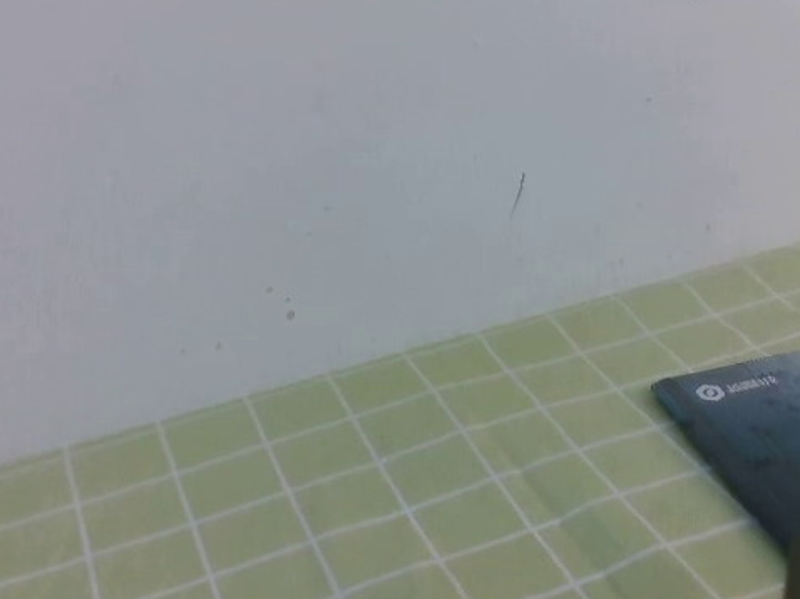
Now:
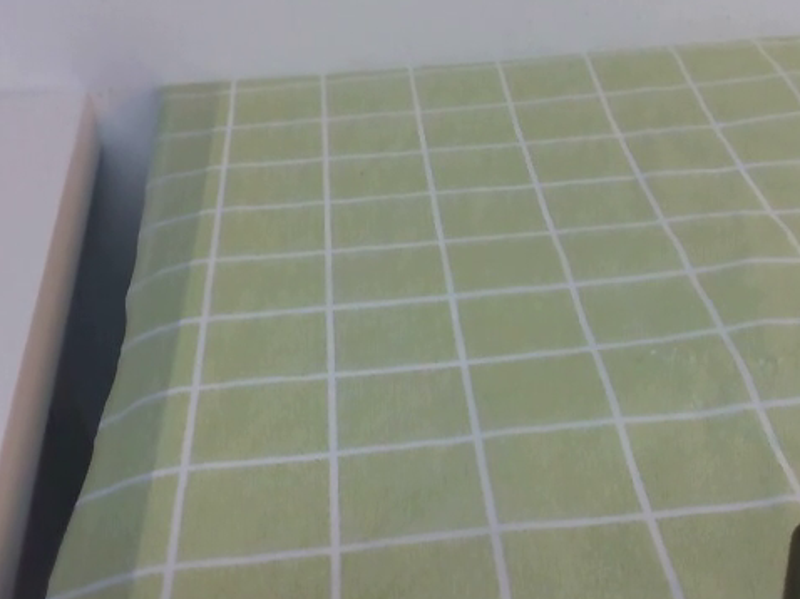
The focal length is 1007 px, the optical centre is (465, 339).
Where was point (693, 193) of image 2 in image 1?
[365, 552]
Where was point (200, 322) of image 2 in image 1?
out of view
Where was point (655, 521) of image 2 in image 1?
out of view
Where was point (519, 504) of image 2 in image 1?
out of view
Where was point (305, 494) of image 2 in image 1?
out of view
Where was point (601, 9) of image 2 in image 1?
[253, 355]
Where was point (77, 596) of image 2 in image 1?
out of view
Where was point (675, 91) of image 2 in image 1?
[337, 426]
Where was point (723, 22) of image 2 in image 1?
[372, 343]
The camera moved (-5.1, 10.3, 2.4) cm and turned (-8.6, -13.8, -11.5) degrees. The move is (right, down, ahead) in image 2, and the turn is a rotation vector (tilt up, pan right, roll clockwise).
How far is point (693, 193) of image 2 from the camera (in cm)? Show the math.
Match in image 1: (365, 552)
Lens distortion: small
With the camera's turn undone = (365, 552) rotated by (8.6, 13.8, 11.5) degrees = (582, 399)
Shift in y = 399 − 193 = 206 px
Pixels from centre = 399 − 339 = 60 px
Depth = (focal length × move down − pixels from centre × move ahead) ÷ shift = (1007 × 10.3 − 60 × 2.4) ÷ 206 = (10372.1 − 144) ÷ 206 = 10228.1 ÷ 206 = 49.7 cm
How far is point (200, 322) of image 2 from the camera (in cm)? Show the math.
Match in image 1: out of view, so can't triangulate
Depth by eye ≈ 43.1 cm
